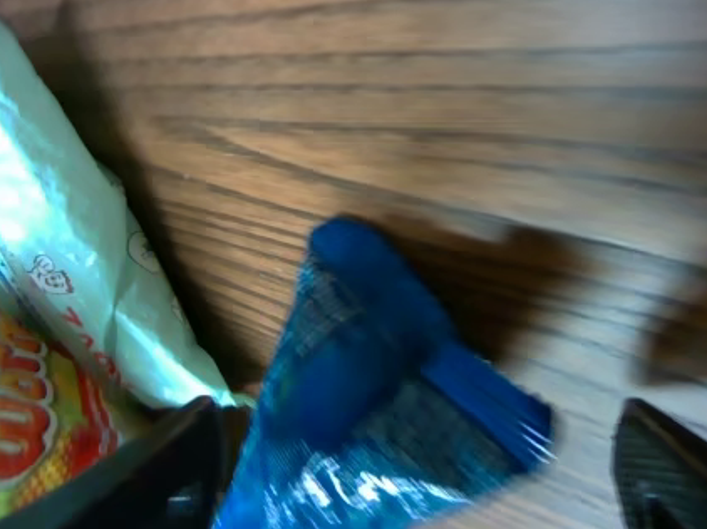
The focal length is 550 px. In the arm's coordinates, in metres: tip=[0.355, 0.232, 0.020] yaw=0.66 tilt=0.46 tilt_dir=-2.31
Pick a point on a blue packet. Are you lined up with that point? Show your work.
Blue packet: pixel (396, 431)
Where the gripper would land: (414, 428)
Error right in the picture ≈ -0.002 m
Error up in the picture ≈ 0.001 m
Picture right, in the arm's axes = (cos(yaw), sin(yaw)) = (cos(0.66), sin(0.66)) = (0.790, 0.613)
Picture up, in the arm's axes = (-sin(yaw), cos(yaw)) = (-0.613, 0.790)
Move = error right × picture right + error up × picture up = -0.002 × (0.790, 0.613) + 0.001 × (-0.613, 0.790) = (-0.002, 0.000) m
New position = tip + move = (0.355, 0.232) + (-0.002, 0.000) = (0.353, 0.232) m
Distance to move = √((-0.002)² + 0.000²) = 0.002 m
Lined up (within 0.02 m)? 0.002 < 0.02, so yes
